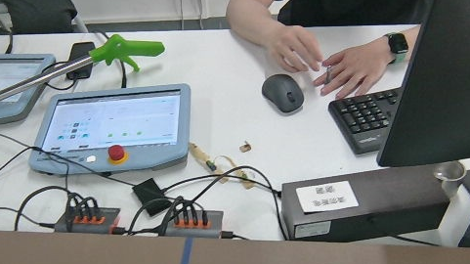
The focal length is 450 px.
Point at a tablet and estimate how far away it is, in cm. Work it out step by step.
Position in the image: (112, 125)
Endpoints: (35, 138), (190, 124)
Apparent size = sqrt((190 - 35)^2 + (138 - 124)^2) = 156 px
Real size ≈ 29.9 cm
Depth = focal length * real size / apparent size = 450 * 29.9 / 156 = 86.2 cm
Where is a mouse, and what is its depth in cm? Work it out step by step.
Position in the image: (281, 94)
Endpoints: (268, 77), (300, 109)
Apparent size = sqrt((300 - 268)^2 + (109 - 77)^2) = 45 px
Real size ≈ 9.4 cm
Depth = focal length * real size / apparent size = 450 * 9.4 / 45 = 94.0 cm
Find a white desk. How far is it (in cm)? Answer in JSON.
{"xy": [226, 72], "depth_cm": 100.0}
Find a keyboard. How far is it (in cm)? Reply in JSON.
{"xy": [371, 117], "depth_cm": 83.8}
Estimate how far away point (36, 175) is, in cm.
84.3
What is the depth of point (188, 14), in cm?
240.2
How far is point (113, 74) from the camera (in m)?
1.030
